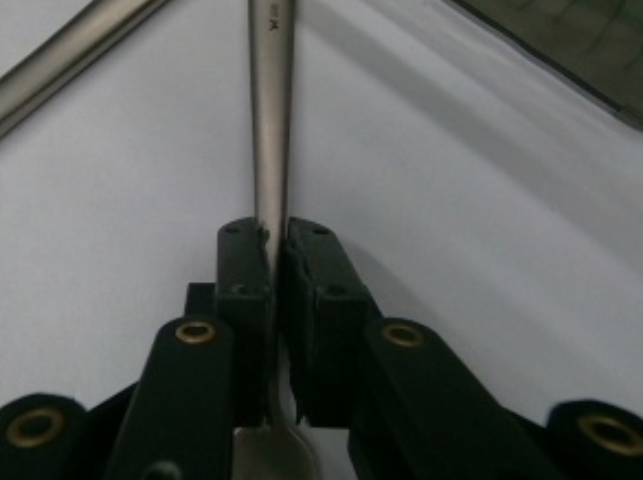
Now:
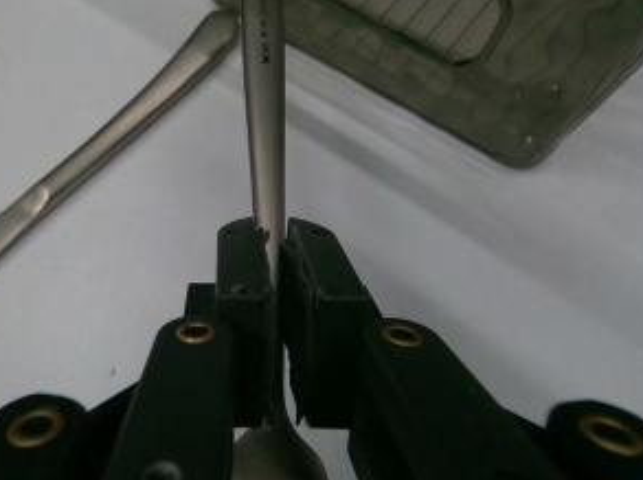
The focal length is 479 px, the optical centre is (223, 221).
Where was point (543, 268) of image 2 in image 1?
out of view
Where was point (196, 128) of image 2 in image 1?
[197, 41]
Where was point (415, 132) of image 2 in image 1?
[511, 70]
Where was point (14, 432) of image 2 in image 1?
on the gripper
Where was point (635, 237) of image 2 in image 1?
out of view
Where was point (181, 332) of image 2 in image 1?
on the gripper
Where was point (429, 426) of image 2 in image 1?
on the gripper
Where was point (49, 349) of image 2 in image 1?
out of view
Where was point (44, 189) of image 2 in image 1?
out of view
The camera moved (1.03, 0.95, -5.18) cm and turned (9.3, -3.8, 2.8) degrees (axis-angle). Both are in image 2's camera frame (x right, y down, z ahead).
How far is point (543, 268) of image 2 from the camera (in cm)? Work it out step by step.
Same point in image 1: out of view, so can't triangulate
Estimated depth ≈ 15.0 cm
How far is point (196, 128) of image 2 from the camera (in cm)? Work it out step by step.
Same point in image 1: (197, 41)
Lens distortion: small
Corrected for the turn = (197, 41) rotated by (-9.3, 3.8, -2.8) degrees = (223, 126)
Parallax in x = 223 - 196 = 27 px
Pixels from centre = 223 - 223 = 0 px
Depth = (focal length * move right - pixels from centre * move ahead) / parallax = (479 * 1.03 - 0 * (-5.18)) / 27 = (493.37 - 0) / 27 = 493.37 / 27 = 18.3 cm
